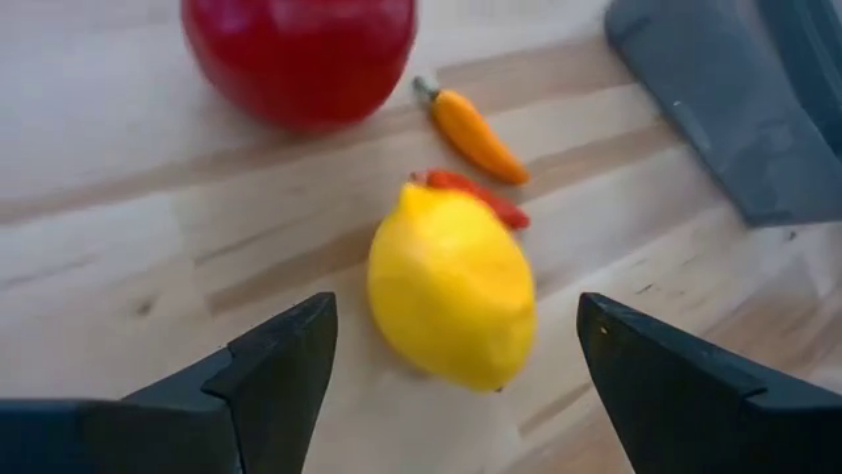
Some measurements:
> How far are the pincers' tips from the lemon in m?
0.012m
